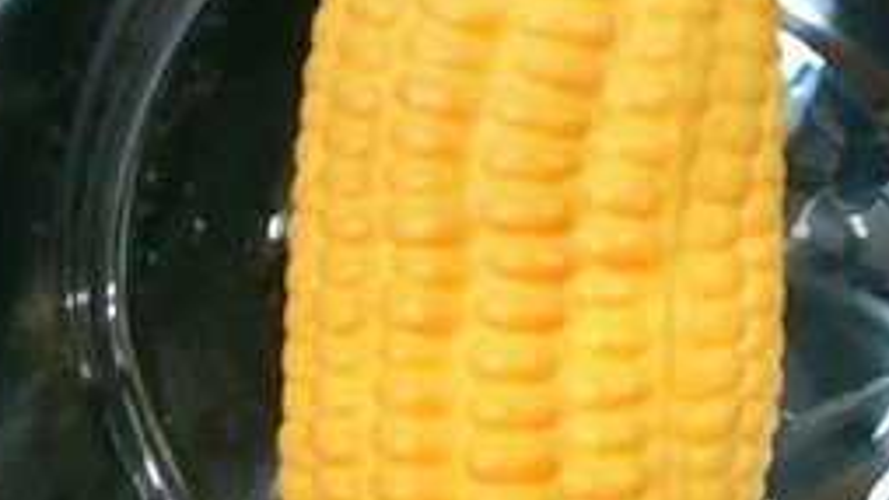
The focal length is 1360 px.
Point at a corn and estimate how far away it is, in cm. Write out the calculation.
Pixel: (537, 173)
Edge pixels: (301, 120), (781, 141)
Size in the image = sqrt((781 - 301)^2 + (141 - 120)^2) = 480 px
Actual size ≈ 4.4 cm
Depth = focal length * actual size / size in the image = 1360 * 4.4 / 480 = 12.5 cm
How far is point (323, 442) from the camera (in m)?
0.12
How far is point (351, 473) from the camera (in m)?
0.12
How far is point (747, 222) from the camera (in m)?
0.12
